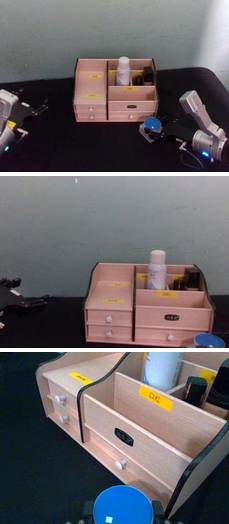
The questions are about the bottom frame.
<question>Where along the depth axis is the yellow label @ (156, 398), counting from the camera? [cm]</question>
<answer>About 23.5 cm</answer>
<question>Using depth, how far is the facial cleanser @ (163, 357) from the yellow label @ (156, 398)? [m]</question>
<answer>About 0.047 m</answer>
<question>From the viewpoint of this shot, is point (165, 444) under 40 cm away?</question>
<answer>Yes</answer>
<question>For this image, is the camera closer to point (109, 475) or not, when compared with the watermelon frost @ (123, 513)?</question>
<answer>No</answer>
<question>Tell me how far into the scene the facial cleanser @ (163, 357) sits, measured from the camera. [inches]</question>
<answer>About 8.8 in</answer>
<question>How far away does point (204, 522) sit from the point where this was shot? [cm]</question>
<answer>About 21.3 cm</answer>
